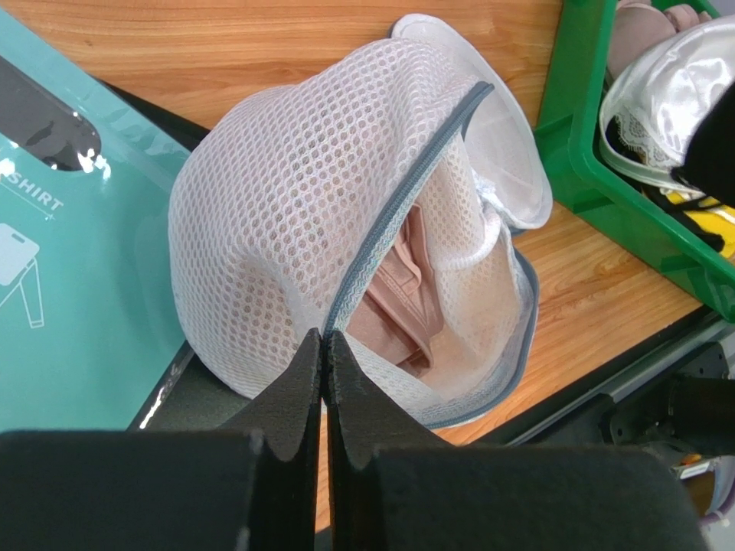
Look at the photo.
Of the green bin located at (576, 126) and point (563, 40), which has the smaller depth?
The nearer to the camera, of the green bin located at (576, 126) and point (563, 40), is the green bin located at (576, 126).
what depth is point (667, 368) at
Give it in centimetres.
The z-distance from the camera to point (667, 368) is 47.7 centimetres.
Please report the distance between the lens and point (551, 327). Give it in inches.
The camera is separated from point (551, 327) by 16.0 inches.
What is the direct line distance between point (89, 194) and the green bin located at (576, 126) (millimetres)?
The actual distance between point (89, 194) and the green bin located at (576, 126) is close to 323 millimetres.
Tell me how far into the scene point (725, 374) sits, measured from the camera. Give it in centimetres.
Along the camera's viewing axis, point (725, 374) is 51.2 centimetres out.
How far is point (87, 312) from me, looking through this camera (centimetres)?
Relative to the camera, point (87, 312) sits at a depth of 22.1 centimetres.
